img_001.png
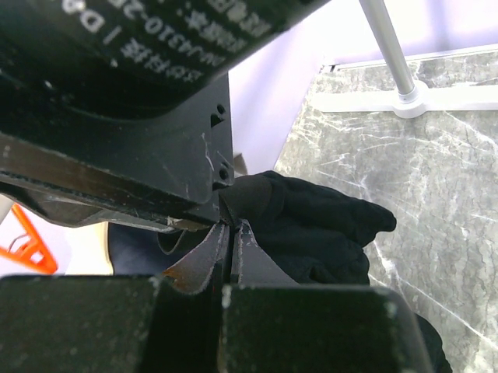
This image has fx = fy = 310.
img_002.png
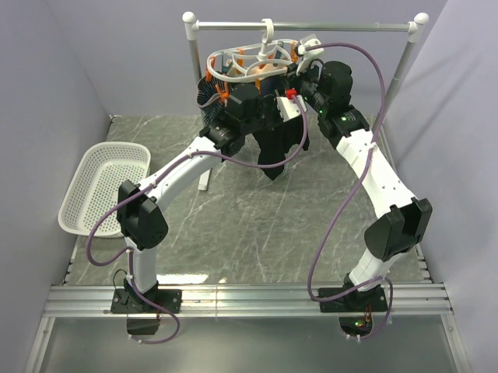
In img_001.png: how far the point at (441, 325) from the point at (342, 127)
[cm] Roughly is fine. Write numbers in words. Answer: thirty-six centimetres
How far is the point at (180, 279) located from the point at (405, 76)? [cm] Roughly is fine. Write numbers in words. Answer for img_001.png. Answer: fifty centimetres
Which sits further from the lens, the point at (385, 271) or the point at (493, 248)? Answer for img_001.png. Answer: the point at (385, 271)
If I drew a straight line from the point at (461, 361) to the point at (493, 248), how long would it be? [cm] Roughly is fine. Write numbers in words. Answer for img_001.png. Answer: fourteen centimetres
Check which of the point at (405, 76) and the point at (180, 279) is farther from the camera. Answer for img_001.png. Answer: the point at (405, 76)
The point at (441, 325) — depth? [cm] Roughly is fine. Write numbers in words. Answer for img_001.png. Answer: thirty-six centimetres
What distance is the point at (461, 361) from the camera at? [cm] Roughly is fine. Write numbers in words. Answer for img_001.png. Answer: thirty-four centimetres
